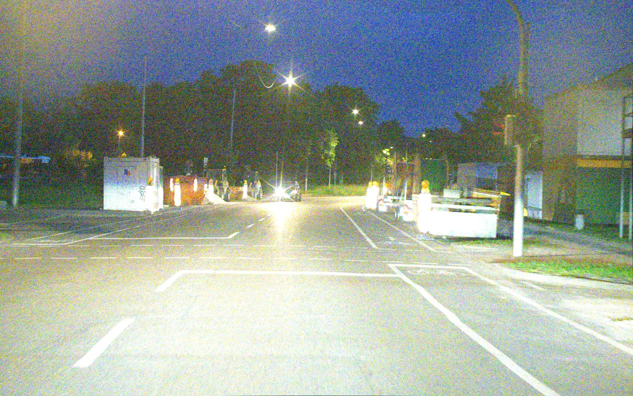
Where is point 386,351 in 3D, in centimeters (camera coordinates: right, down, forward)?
(63, 137, 989)

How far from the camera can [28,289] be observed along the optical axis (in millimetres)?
14568

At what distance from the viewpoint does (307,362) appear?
9172 millimetres

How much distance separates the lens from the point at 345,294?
1437cm

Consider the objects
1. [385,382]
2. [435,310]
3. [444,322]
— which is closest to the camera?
[385,382]

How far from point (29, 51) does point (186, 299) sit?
1418 inches

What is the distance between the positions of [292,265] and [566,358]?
9.41 meters

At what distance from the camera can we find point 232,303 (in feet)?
43.2

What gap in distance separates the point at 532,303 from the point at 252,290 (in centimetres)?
359

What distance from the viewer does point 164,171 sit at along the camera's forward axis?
5424cm

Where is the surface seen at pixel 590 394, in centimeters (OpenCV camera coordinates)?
(200, 144, 818)

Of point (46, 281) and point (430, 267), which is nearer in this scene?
point (46, 281)

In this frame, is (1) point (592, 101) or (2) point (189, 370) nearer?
(2) point (189, 370)

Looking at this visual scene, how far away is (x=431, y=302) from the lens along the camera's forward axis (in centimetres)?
1374

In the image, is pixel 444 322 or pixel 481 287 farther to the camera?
pixel 481 287

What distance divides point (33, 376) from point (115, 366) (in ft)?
2.15

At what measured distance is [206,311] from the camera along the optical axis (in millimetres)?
12469

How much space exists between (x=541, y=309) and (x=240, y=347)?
16.3ft

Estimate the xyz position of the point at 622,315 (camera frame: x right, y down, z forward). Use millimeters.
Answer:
(3685, 1446, 13520)

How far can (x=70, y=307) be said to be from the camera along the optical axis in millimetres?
12796

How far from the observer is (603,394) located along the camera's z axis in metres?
8.25

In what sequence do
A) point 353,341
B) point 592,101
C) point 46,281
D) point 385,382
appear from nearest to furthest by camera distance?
point 385,382
point 353,341
point 46,281
point 592,101

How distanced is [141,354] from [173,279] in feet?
21.0
